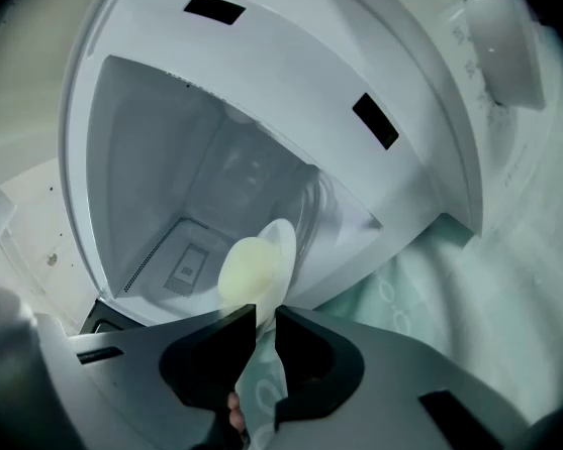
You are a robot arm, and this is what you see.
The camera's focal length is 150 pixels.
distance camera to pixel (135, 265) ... 0.182 m
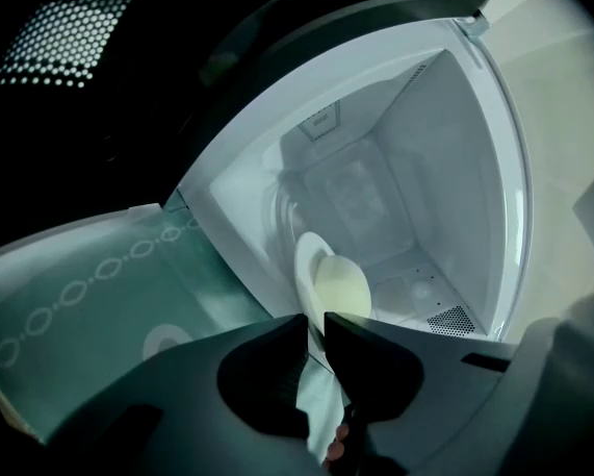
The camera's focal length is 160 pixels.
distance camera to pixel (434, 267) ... 0.229 m
